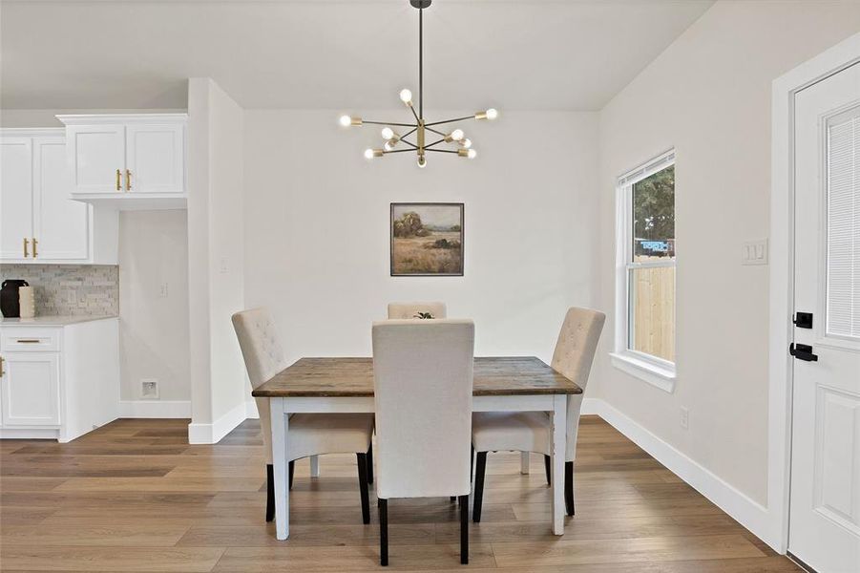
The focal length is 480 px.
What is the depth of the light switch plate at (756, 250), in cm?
231.4
